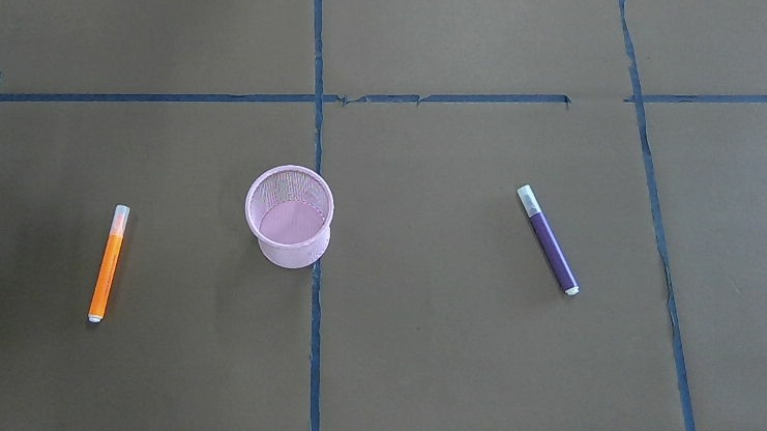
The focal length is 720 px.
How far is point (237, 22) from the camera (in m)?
0.935
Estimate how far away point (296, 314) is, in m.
0.798
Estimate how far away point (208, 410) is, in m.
0.766
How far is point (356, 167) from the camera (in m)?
0.865
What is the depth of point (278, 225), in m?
0.834
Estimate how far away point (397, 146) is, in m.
0.882
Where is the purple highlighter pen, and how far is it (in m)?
(547, 239), 0.826 m
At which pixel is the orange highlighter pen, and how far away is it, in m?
(104, 283), 0.803 m
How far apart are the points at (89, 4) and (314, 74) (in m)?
0.310
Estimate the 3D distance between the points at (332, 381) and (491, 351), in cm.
17.6
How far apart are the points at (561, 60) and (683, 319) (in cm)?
34.5
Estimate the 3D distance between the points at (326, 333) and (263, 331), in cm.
6.9
